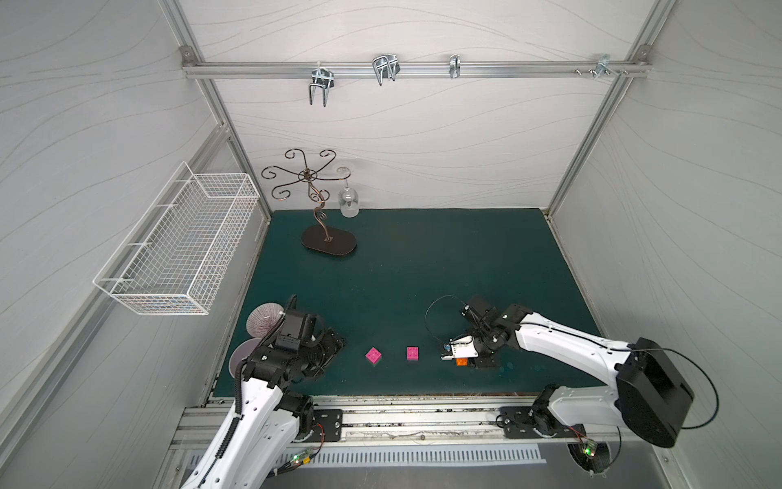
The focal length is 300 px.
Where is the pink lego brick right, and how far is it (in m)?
(412, 353), 0.851 m
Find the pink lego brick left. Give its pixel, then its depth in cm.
(374, 355), 82.8 cm
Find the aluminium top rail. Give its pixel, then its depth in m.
(190, 70), 0.788 m
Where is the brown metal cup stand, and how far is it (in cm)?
(322, 238), 111.6 cm
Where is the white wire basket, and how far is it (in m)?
(175, 260), 0.692 m
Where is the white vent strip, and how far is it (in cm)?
(319, 456), 71.2 cm
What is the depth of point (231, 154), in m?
1.018
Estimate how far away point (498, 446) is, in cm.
72.7
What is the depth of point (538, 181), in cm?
116.5
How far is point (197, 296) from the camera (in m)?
0.575
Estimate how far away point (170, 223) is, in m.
0.695
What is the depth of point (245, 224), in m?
0.756
